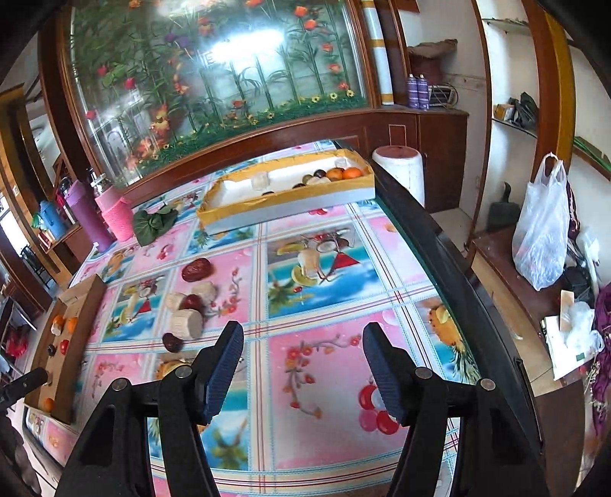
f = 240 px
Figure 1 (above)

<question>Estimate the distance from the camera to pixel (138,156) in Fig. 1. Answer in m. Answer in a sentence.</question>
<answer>Pixel (138,156) in Fig. 1 has a depth from the camera of 1.108 meters.</answer>
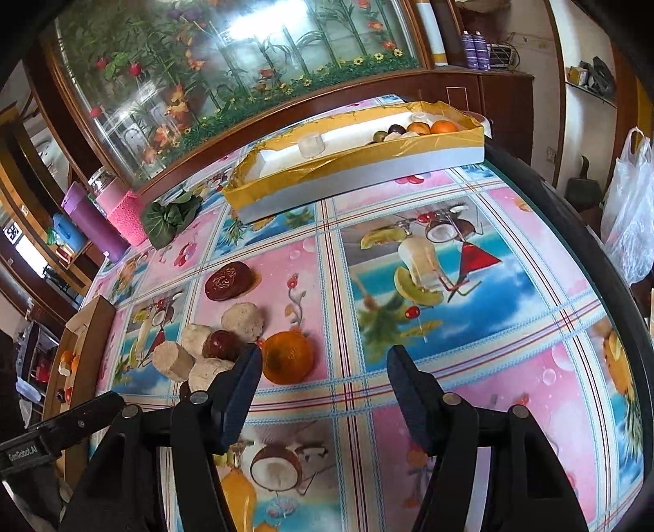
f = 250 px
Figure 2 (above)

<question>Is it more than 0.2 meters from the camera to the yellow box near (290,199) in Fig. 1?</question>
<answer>yep</answer>
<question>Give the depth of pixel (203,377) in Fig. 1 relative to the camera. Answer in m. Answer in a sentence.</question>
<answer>The image puts pixel (203,377) in Fig. 1 at a depth of 0.071 meters.</answer>
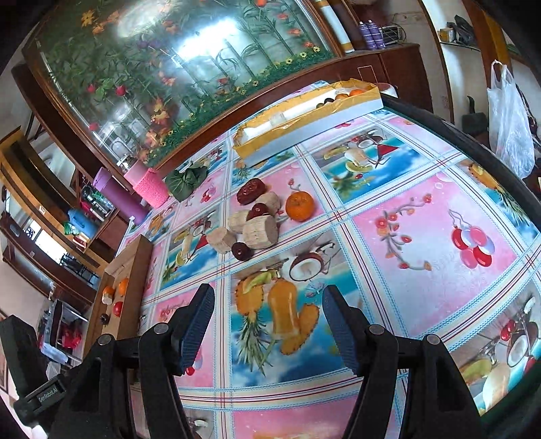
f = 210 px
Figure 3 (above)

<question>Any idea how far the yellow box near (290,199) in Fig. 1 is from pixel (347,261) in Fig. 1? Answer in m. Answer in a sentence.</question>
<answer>As the crow flies, the yellow box near (290,199) in Fig. 1 to pixel (347,261) in Fig. 1 is 0.137 meters.</answer>
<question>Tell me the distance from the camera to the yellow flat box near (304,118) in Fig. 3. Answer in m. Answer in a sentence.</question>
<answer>Along the camera's viewing axis, the yellow flat box near (304,118) in Fig. 3 is 0.302 meters out.</answer>
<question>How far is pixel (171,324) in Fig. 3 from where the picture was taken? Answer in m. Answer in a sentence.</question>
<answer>From the look of it, pixel (171,324) in Fig. 3 is 0.078 meters from the camera.</answer>
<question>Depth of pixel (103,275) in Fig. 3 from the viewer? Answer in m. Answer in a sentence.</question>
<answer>In camera coordinates, pixel (103,275) in Fig. 3 has a depth of 0.415 meters.</answer>
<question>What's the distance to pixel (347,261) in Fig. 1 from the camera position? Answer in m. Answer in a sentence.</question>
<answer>From where the picture was taken, pixel (347,261) in Fig. 1 is about 0.271 meters away.</answer>
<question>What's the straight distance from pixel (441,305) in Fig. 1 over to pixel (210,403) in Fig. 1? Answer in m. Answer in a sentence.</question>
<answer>In the real scene, pixel (441,305) in Fig. 1 and pixel (210,403) in Fig. 1 are separated by 0.214 meters, point to point.</answer>
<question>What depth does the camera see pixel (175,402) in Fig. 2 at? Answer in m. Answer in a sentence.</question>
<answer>The image puts pixel (175,402) in Fig. 2 at a depth of 0.162 meters.</answer>
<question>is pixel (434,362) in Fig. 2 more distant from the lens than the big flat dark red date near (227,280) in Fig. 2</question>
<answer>nope</answer>
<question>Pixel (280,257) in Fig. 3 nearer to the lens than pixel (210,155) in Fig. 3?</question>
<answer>yep</answer>
